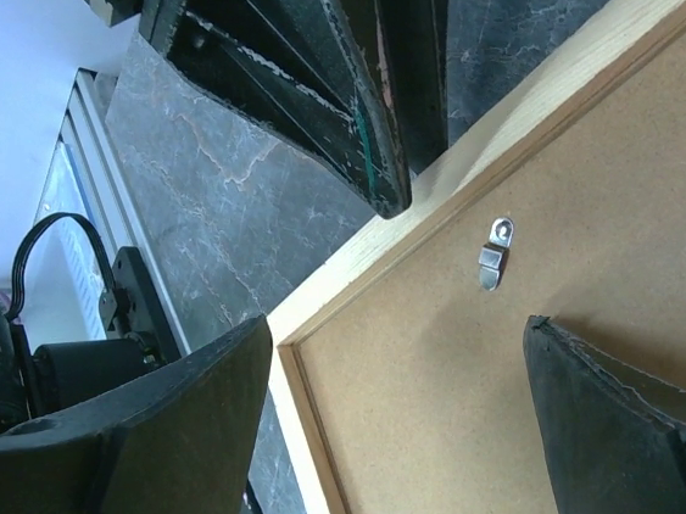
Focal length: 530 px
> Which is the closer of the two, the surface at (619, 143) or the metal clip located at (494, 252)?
the surface at (619, 143)
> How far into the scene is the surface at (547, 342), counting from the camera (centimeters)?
12 cm
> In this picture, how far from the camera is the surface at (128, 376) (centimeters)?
32 cm
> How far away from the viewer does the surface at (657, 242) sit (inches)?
5 in
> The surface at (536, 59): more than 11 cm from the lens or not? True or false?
true
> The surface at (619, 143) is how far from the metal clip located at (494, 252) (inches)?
2 in
